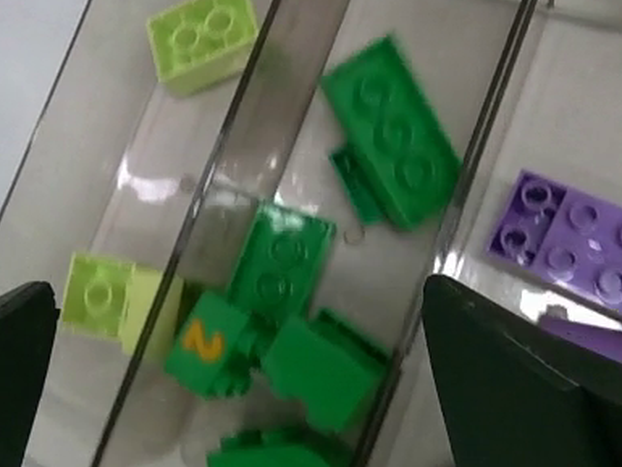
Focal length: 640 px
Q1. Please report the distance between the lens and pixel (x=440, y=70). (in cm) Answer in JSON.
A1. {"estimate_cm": 25.7}

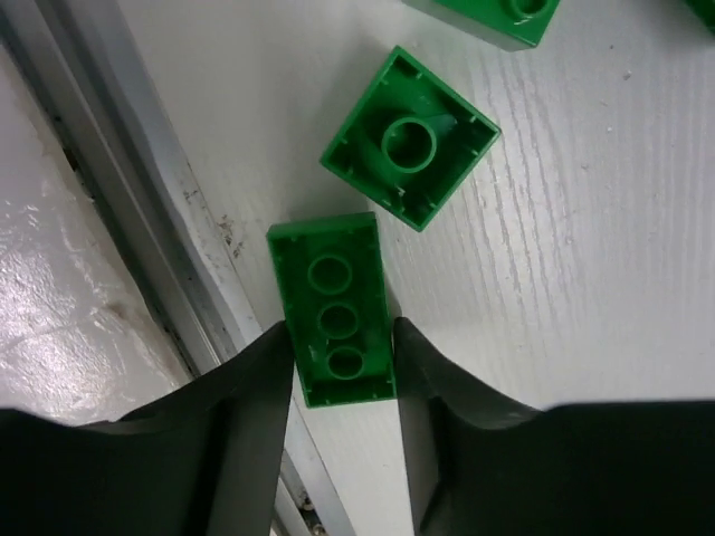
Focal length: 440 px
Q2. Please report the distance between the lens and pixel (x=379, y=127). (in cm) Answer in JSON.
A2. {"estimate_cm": 11.0}

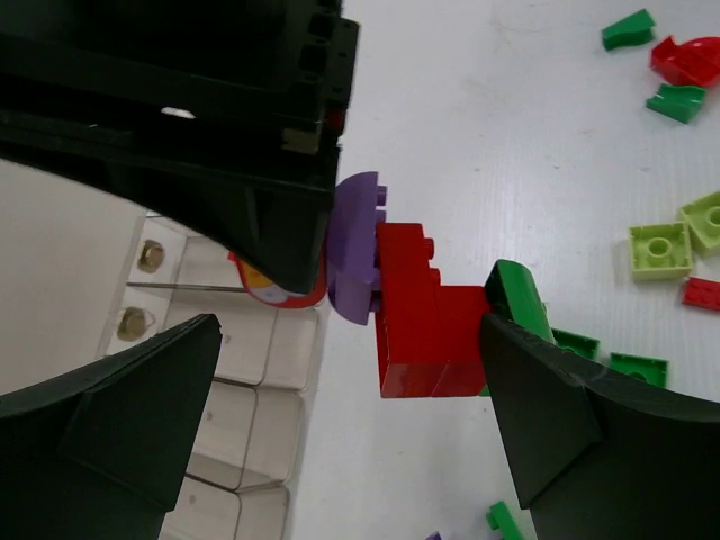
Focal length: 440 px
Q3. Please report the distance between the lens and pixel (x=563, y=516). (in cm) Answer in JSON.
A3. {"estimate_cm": 9.0}

